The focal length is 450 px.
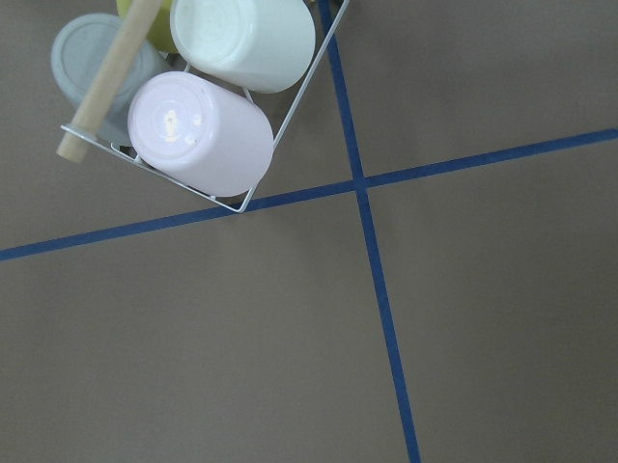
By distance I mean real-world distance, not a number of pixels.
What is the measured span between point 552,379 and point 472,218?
0.521 feet

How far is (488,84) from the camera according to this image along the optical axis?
405 millimetres

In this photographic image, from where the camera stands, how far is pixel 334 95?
41.1 centimetres

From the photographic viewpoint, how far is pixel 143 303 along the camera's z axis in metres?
0.413

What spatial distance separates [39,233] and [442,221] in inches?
14.67

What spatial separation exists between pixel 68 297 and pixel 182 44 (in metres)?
0.271

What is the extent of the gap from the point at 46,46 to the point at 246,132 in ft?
0.905

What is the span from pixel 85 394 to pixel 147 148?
277 millimetres

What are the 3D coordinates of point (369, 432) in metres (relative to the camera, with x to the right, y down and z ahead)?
(0.054, 0.178, 0.402)

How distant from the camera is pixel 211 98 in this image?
252mm

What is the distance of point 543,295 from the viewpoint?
39.8cm

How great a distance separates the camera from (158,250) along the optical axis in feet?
1.356

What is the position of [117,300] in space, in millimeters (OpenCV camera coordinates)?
(-177, 61, 414)

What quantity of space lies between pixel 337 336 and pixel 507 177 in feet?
0.683

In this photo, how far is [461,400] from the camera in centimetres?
39.9

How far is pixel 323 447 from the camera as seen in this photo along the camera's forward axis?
0.403 m

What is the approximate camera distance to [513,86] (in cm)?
40.4

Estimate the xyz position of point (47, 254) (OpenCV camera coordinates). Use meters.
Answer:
(-0.244, 0.019, 0.418)
